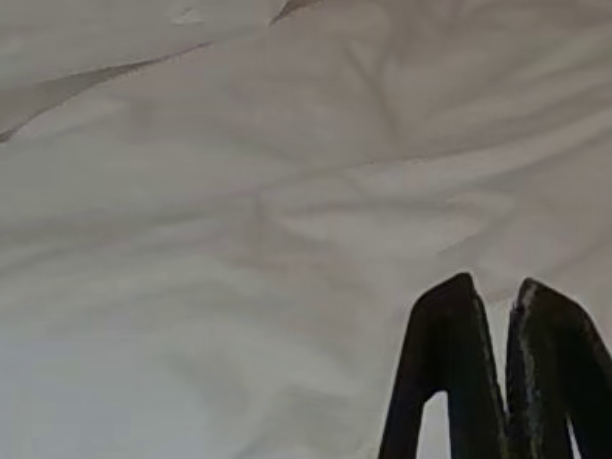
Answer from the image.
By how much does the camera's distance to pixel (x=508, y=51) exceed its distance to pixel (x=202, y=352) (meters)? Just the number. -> 0.188
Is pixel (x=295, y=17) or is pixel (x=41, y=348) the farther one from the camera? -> pixel (x=295, y=17)
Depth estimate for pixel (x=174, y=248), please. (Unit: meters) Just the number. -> 0.432
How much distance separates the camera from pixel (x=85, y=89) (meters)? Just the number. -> 0.536
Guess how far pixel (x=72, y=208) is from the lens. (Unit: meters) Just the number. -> 0.466
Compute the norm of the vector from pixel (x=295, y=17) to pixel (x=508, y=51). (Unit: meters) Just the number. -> 0.129
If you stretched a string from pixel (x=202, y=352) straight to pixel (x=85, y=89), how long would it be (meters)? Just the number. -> 0.195
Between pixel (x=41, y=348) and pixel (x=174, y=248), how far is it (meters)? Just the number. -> 0.069
